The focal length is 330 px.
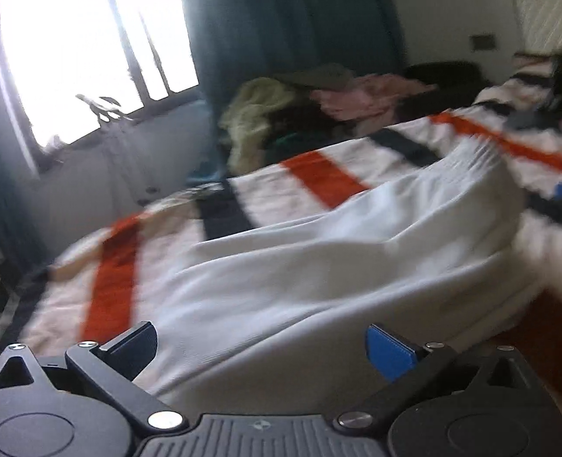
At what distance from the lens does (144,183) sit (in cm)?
158.3

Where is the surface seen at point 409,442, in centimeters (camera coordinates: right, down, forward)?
(2.6, 4.1, 5.0)

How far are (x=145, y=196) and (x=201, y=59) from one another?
2.482ft

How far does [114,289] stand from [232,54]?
1.459 metres

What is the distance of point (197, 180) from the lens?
1470 mm

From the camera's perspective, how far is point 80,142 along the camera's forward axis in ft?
4.864

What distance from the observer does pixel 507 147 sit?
54.2cm

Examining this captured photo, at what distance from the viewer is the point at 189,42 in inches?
55.13

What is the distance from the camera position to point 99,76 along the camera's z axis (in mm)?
1501

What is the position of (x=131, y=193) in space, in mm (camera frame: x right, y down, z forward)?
(-758, -187, 1538)

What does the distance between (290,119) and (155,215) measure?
932 millimetres

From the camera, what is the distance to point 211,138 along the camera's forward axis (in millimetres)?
1599

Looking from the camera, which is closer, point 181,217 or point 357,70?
point 181,217

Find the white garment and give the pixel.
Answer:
[346,258]

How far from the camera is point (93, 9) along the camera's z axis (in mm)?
1333

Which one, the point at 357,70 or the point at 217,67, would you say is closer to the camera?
the point at 217,67

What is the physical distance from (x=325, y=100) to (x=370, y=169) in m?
0.907
